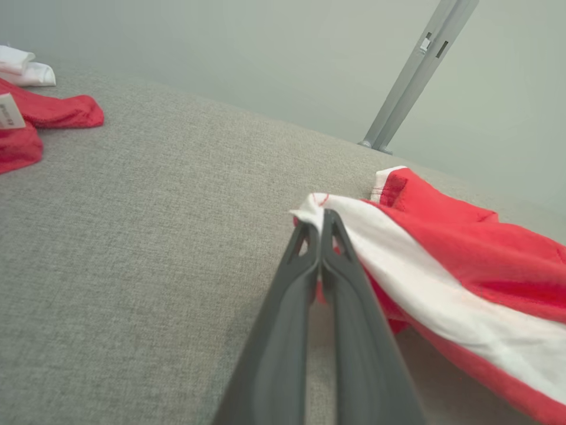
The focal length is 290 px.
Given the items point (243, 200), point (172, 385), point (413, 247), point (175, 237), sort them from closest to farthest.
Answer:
point (413, 247) < point (172, 385) < point (175, 237) < point (243, 200)

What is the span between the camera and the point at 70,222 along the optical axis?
0.170 meters

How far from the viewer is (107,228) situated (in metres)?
0.174

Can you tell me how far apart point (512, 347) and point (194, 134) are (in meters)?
0.263

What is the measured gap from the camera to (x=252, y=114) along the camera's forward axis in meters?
0.343

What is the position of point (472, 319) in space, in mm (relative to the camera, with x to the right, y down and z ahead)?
(74, 42, 107)

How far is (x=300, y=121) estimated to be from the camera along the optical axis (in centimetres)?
64.7

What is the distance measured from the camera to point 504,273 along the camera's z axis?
0.116 m

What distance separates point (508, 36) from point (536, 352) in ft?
2.228

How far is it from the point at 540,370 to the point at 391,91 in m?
0.606

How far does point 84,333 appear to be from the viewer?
136 millimetres

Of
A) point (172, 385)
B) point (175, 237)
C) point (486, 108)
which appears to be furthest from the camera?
point (486, 108)

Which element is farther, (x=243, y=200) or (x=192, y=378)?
(x=243, y=200)

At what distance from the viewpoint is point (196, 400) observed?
0.131m

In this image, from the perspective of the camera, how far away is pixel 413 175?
0.253 meters

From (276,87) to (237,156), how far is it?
397mm

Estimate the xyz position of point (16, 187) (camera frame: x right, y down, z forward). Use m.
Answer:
(-0.155, -0.015, 0.176)

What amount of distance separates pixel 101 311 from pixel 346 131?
0.621m

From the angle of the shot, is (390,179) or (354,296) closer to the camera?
(354,296)

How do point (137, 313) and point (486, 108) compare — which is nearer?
point (137, 313)

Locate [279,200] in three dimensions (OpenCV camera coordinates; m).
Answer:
(-0.003, -0.010, 0.233)

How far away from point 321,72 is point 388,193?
419 millimetres

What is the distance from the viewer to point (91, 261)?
0.521 feet
